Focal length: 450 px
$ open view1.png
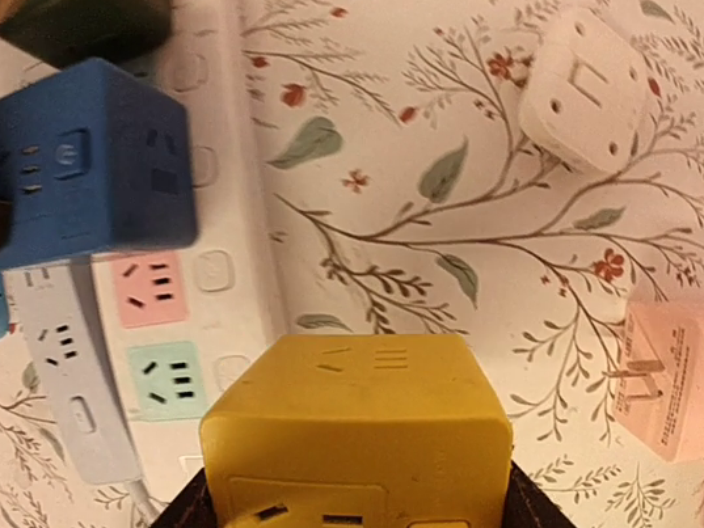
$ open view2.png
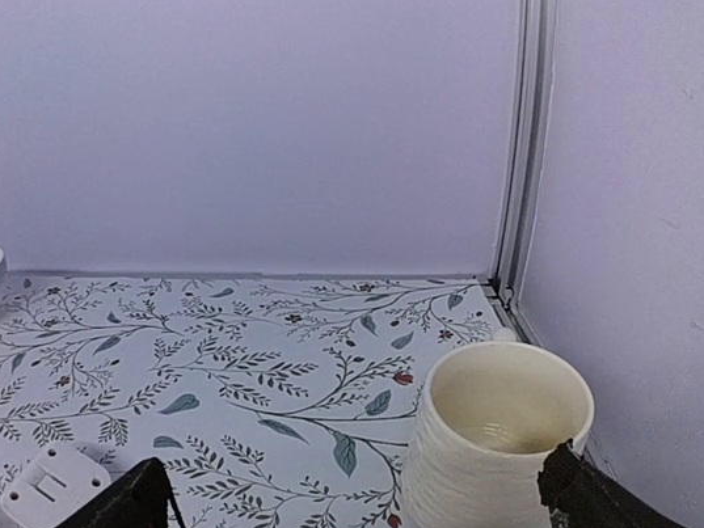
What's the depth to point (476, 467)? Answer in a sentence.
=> The scene depth at point (476, 467) is 181 mm.
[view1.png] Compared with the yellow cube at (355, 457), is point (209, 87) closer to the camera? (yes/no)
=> no
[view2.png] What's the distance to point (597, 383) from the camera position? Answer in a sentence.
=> The depth of point (597, 383) is 332 mm.
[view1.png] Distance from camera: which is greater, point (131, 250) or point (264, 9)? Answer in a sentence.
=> Of the pair point (131, 250) and point (264, 9), the one farther out is point (264, 9).
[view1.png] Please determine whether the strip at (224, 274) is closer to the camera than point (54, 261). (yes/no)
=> no
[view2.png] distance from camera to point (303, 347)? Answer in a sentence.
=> The distance from the camera to point (303, 347) is 379 mm.
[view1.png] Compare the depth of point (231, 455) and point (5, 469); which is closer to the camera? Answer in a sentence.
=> Of point (231, 455) and point (5, 469), the shallower in depth is point (231, 455).
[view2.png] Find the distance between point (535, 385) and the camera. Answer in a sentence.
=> As far as I can tell, point (535, 385) is 246 mm from the camera.
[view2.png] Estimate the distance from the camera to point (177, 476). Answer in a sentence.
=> Point (177, 476) sits 250 mm from the camera.
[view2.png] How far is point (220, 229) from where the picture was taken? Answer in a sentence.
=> Seen from the camera, point (220, 229) lies at a depth of 490 mm.
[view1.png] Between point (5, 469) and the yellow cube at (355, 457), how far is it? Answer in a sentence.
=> The yellow cube at (355, 457) and point (5, 469) are 296 mm apart.
